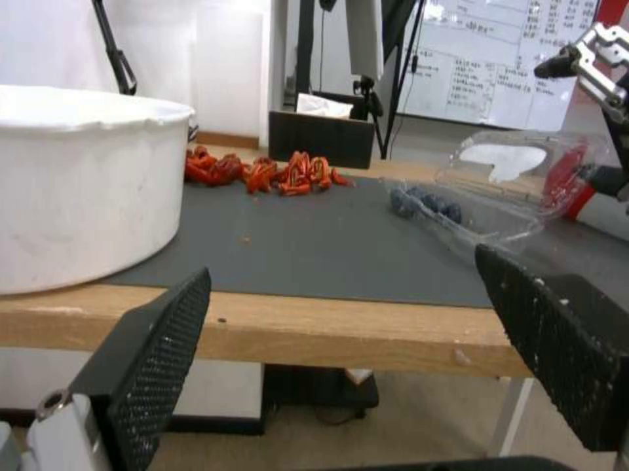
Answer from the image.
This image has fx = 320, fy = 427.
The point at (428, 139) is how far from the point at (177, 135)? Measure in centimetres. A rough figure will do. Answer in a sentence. The point at (177, 135) and the point at (428, 139) sit about 316 cm from each other.
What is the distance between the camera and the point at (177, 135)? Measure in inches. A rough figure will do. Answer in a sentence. The camera sees the point at (177, 135) at a depth of 10 in.
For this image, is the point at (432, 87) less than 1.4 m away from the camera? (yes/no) No.
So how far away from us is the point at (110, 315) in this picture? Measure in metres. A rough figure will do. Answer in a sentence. Relative to the camera, the point at (110, 315) sits at a depth of 0.20 m.
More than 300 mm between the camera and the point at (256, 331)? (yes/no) No.
